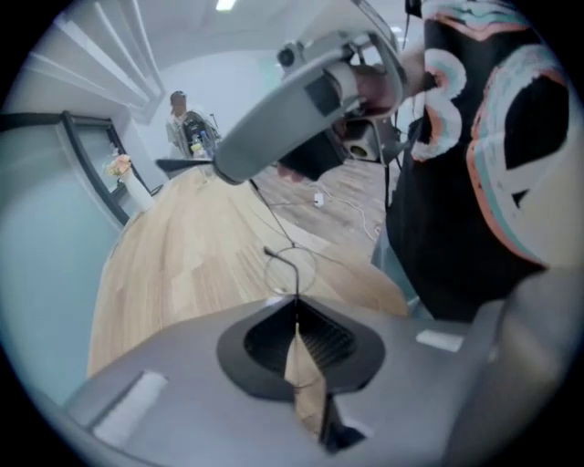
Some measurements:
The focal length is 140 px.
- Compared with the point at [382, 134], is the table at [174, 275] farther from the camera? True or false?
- true
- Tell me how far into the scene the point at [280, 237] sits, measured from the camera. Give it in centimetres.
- Its depth is about 27.1 centimetres.
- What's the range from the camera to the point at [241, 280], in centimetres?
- I'd say 21.5 centimetres.
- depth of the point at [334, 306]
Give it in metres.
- That's 0.087 metres.
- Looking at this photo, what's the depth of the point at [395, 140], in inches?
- Looks like 4.1 inches.
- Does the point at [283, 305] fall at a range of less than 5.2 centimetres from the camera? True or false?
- false
